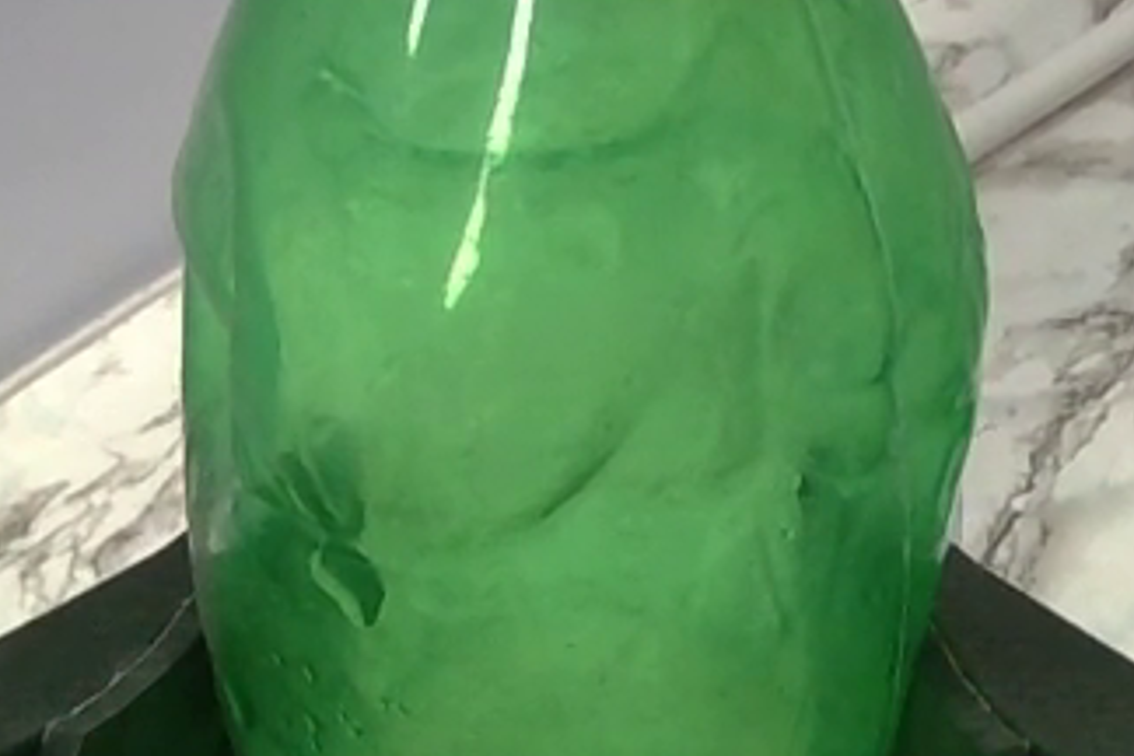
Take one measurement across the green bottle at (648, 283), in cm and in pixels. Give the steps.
True span ≈ 5.0 cm
Edge pixels: (187, 283), (985, 283)
Span in the image = 985 - 187 = 798 px
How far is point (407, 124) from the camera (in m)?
0.072
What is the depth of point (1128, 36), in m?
0.707
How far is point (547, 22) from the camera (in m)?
0.070
